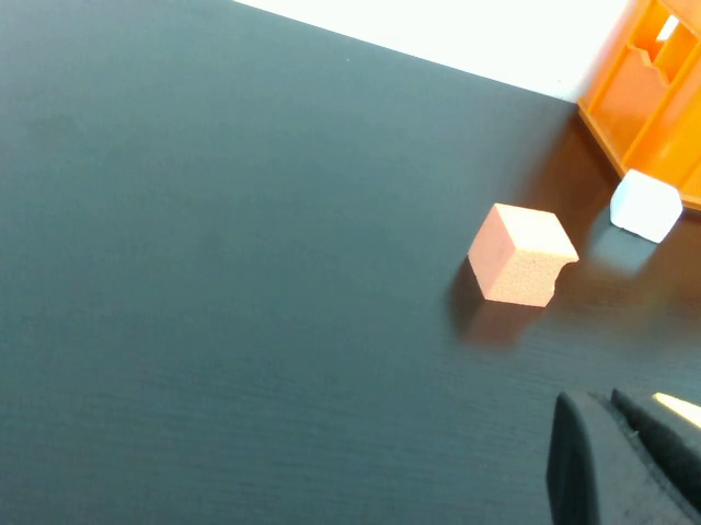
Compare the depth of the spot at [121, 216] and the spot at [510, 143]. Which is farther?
the spot at [510, 143]

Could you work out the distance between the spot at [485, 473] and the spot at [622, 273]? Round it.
20 cm

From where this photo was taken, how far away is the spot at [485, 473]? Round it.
27 cm

